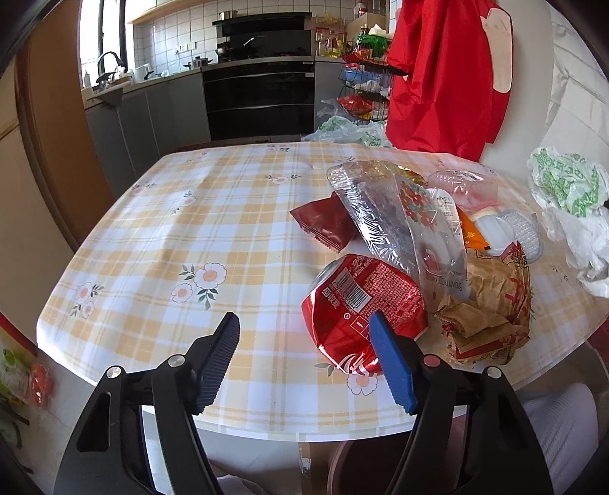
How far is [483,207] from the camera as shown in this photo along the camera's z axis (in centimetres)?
28.7

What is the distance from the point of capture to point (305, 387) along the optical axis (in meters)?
0.168

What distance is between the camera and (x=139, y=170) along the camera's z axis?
3.954 feet

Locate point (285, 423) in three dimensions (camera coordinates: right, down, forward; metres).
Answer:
(-0.014, 0.131, 0.145)

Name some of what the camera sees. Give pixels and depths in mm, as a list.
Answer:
- checked tablecloth (171, 229): 306 mm
- brown paper bag (491, 305): 167 mm

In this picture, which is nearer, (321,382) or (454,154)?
(321,382)

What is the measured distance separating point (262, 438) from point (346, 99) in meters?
1.571

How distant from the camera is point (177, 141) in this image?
66.82 inches

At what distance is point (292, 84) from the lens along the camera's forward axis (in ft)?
4.836

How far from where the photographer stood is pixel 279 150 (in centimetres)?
51.1

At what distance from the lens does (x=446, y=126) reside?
0.481 metres

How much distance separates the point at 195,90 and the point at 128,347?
1.992 meters

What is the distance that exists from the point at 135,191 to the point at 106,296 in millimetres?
290

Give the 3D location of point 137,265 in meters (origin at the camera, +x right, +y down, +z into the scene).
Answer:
(-0.220, 0.017, 0.255)

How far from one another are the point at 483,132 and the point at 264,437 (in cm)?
78.6

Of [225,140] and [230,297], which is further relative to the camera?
[225,140]

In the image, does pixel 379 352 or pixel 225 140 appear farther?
pixel 225 140

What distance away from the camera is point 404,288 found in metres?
0.184
